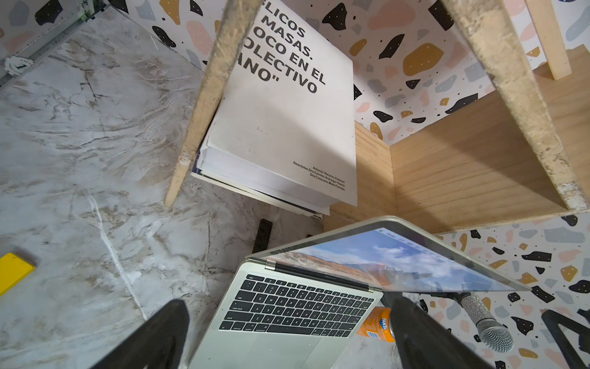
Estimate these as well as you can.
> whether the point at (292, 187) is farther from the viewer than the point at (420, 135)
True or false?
False
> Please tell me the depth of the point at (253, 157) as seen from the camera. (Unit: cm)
The depth of the point at (253, 157) is 16.5 cm.
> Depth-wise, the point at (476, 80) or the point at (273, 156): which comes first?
Comparing the point at (476, 80) and the point at (273, 156), the smaller distance from the camera belongs to the point at (273, 156).
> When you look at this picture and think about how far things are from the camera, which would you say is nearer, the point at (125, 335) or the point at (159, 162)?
From the camera's viewpoint, the closer of the point at (125, 335) and the point at (159, 162) is the point at (125, 335).
